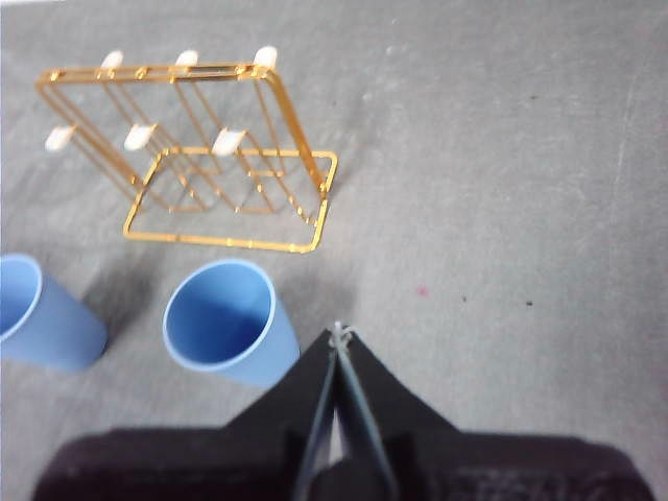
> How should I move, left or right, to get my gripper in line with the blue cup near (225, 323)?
left
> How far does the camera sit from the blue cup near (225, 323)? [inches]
15.4 inches
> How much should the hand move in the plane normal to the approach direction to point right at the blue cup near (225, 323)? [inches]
left by 3.8 inches, down by 5.0 inches
